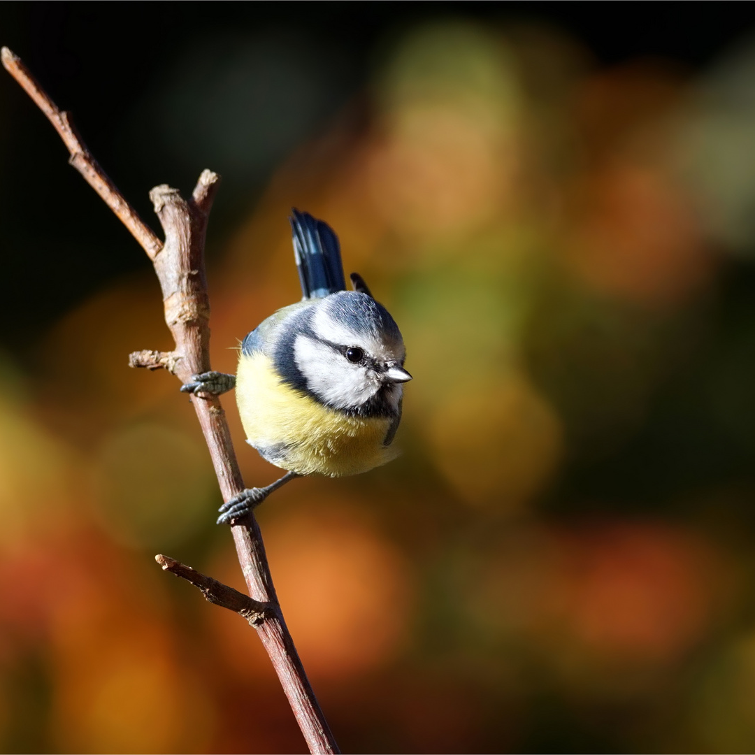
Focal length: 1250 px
I need the width of the bird.
a) 2.7 cm b) 5.3 cm c) 1.4 cm d) 0.7 cm
Answer: b
Where along the depth axis is the bird, counting from the camera?
a) 46.6 cm b) 32.1 cm
Answer: b
